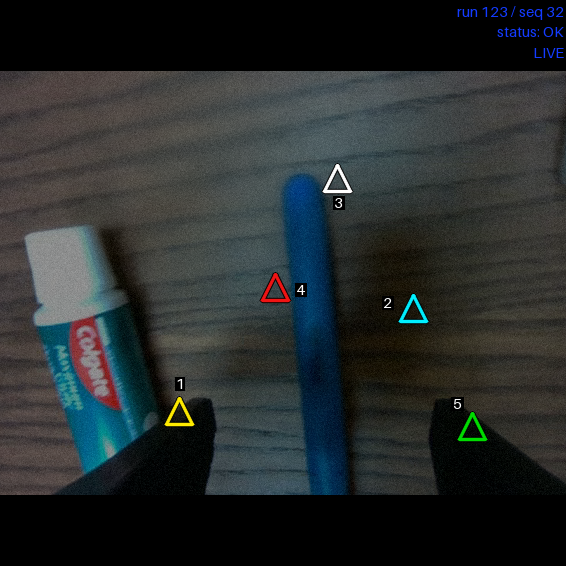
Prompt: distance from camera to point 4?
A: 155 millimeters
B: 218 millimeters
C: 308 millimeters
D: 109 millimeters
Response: D

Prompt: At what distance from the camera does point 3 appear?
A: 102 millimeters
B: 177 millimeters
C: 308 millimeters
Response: A

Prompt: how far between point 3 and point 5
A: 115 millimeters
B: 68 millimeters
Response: B

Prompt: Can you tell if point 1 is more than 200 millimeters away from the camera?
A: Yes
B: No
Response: B

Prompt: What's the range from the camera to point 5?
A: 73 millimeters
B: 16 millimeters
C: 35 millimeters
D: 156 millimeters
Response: A

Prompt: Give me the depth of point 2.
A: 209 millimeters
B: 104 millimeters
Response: B

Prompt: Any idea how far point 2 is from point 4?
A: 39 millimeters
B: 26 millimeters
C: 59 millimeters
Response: A

